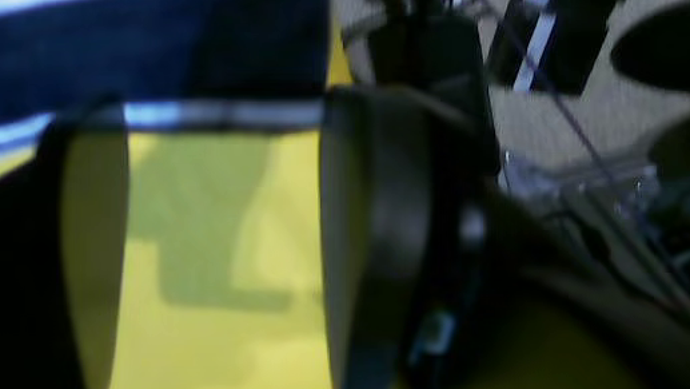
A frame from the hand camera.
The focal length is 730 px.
How far is the spot at pixel 271,40 located from the spot at pixel 314,47? Measure in meters.
Answer:
I'd say 0.009 m.
What distance is the spot at pixel 271,40 from the camera at? Measure in meters.
Answer:
About 0.146 m.
Does the camera see the spot at pixel 662,209 at a greater distance than the spot at pixel 314,349? Write 1 for yes and 0 for no.
Answer:
1
Looking at this photo, what's the depth of the spot at pixel 236,388? Measure in meters.
Answer:
I'd say 0.182 m.
Looking at this photo, what's the depth of the spot at pixel 314,47? Measure in meters.
Answer:
0.148 m, roughly.
From where this photo was taken, how far away is the spot at pixel 311,269? Measure in meters.
Answer:
Roughly 0.168 m from the viewpoint.
Camera-to-spot at pixel 164,255 range? Measure in meters.
Answer:
0.163 m from the camera.
what's the real distance the spot at pixel 662,209 to the spot at pixel 311,269
Measure in meters.
Answer:
About 0.986 m.
